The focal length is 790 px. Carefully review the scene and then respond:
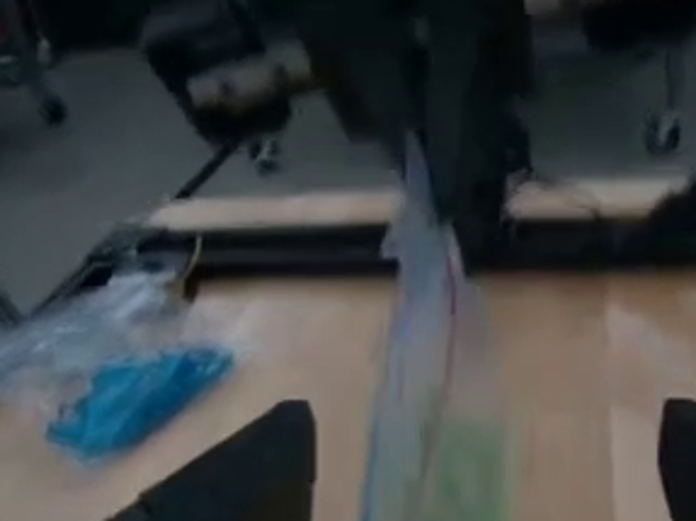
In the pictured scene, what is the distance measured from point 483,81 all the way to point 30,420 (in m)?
0.480

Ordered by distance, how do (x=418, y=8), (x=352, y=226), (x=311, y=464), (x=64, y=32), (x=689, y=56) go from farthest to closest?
(x=64, y=32) → (x=689, y=56) → (x=352, y=226) → (x=418, y=8) → (x=311, y=464)

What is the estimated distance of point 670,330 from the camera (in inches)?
21.59

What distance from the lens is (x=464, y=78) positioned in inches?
8.96

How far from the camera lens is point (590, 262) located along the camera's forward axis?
638 mm

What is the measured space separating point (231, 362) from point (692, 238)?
38.1cm

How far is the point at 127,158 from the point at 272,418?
341.9 cm

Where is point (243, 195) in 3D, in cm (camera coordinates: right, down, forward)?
(-35.6, -22.6, 282.3)

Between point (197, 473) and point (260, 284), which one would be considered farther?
point (260, 284)

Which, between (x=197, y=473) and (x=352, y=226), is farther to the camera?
(x=352, y=226)

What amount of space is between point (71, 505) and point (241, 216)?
0.405 metres

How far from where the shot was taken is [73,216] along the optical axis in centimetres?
288.8

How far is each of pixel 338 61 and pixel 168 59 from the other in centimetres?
6.4

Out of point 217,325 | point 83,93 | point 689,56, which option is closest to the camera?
point 217,325

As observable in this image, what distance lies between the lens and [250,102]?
29.0 cm

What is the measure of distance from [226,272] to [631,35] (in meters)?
0.525

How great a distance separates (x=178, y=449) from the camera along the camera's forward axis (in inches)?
20.92

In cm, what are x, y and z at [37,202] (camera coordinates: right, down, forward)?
(-115.9, -21.5, 310.1)

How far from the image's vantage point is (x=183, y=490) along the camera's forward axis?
7.8 cm

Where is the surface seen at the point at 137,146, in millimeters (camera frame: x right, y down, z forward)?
(-888, -482, 3489)

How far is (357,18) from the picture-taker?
0.242 metres

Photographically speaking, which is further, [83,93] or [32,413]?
[83,93]

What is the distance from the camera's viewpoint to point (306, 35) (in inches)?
9.82
